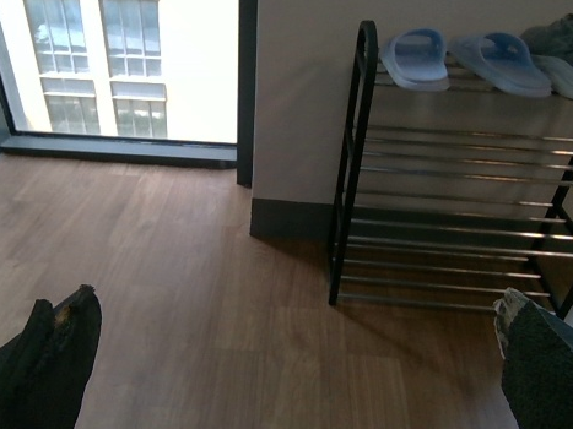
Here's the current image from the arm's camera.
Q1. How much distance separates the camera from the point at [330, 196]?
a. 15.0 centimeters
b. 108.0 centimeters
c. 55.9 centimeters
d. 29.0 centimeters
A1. b

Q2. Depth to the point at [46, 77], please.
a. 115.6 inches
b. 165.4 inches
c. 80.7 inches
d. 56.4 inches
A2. d

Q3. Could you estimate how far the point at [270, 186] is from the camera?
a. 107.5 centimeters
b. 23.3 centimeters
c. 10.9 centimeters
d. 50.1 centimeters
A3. a

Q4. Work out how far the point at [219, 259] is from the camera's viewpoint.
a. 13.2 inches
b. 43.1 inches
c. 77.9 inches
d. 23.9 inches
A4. b

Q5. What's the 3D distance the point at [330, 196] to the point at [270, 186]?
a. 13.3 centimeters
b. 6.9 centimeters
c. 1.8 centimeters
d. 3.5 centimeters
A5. a

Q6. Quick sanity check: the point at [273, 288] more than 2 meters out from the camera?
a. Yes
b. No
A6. b

